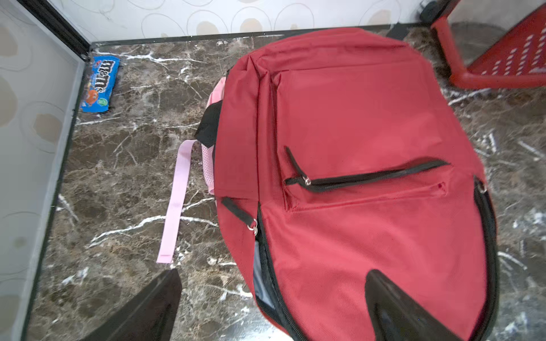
From fingertips to the zip located at (319, 185), what's the distance? Roughly is fine. Spell it out. -> seventeen centimetres
How far the fingers are from the black fabric located at (207, 129)? Roughly is fine. Spell it out. -> twenty-three centimetres
how far do the fingers have to go forward to get to the red backpack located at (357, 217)
Roughly is fine. Spell it out. -> thirteen centimetres
In the left-right direction, how far is the red backpack from the fingers? Roughly is fine. Spell it out. -> right eleven centimetres
